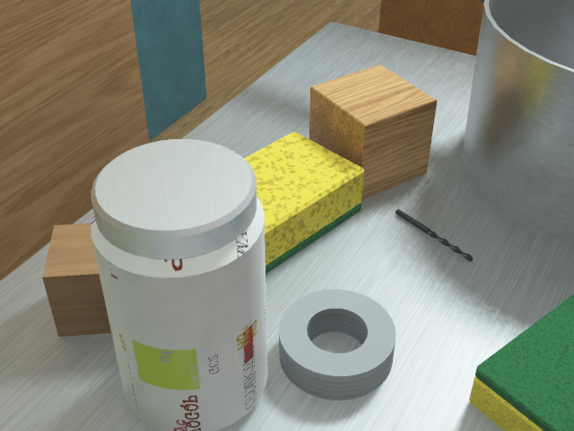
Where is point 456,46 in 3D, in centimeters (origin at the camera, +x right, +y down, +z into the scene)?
(19.3, -19.3, 85.3)

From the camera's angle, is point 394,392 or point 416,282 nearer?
point 394,392

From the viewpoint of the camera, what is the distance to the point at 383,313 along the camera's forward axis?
0.402 meters

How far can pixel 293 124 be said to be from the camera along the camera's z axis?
58.9cm

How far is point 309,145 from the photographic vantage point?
1.646ft

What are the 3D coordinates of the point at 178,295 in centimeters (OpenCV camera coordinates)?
(-4.3, 3.2, 30.0)

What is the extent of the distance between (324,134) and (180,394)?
0.238 metres

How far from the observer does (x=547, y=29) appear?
1.887 ft

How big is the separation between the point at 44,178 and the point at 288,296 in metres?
0.501

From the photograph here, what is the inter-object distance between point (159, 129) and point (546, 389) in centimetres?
177.7

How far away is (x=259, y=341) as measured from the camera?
1.150ft

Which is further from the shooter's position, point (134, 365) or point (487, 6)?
point (487, 6)

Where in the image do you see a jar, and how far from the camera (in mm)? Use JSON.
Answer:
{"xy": [184, 281], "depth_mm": 296}

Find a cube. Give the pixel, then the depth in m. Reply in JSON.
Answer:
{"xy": [375, 125], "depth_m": 0.478}

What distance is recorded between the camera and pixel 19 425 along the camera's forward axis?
1.211 ft

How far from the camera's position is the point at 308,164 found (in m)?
0.484

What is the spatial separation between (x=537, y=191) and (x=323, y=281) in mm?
148

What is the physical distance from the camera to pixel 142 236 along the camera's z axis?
0.286 metres

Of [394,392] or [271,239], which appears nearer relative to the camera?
[394,392]
